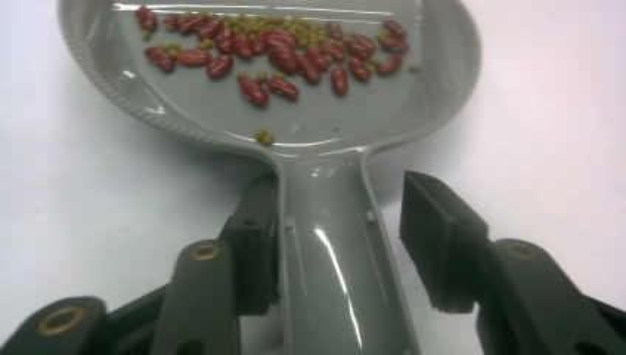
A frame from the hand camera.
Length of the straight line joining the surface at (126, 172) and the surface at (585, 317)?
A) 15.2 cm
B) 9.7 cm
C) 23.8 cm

A) 15.2 cm

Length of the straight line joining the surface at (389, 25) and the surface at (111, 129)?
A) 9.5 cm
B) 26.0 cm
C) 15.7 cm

C) 15.7 cm

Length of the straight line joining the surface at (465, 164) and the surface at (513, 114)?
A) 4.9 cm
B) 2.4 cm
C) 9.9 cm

A) 4.9 cm

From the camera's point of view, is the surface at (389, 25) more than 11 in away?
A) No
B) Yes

A) No

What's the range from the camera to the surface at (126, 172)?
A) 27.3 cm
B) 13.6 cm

B) 13.6 cm

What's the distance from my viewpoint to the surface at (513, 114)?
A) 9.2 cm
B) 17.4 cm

B) 17.4 cm

